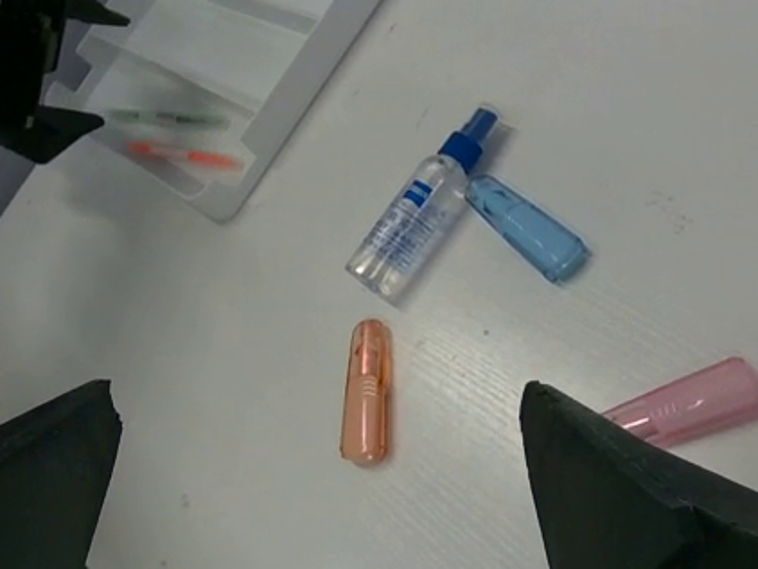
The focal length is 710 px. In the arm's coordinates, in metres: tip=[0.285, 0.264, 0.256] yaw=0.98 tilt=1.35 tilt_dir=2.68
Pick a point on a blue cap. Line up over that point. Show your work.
Blue cap: pixel (462, 151)
Where the gripper would land: (579, 536)
Offset right in the image ≈ -0.032 m
Offset up in the image ≈ 0.216 m
Image right, in the arm's axes = (cos(yaw), sin(yaw)) = (cos(0.98), sin(0.98)) = (0.557, 0.830)
Image up, in the arm's axes = (-sin(yaw), cos(yaw)) = (-0.830, 0.557)
Move = offset right × image right + offset up × image up = -0.032 × (0.557, 0.830) + 0.216 × (-0.830, 0.557) = (-0.197, 0.094) m
New position = tip + move = (0.285, 0.264) + (-0.197, 0.094) = (0.088, 0.358) m
Length of the move = √((-0.197)² + 0.094²) = 0.218 m
Already lined up (within 0.02 m)? 0.218 ≥ 0.02, so no
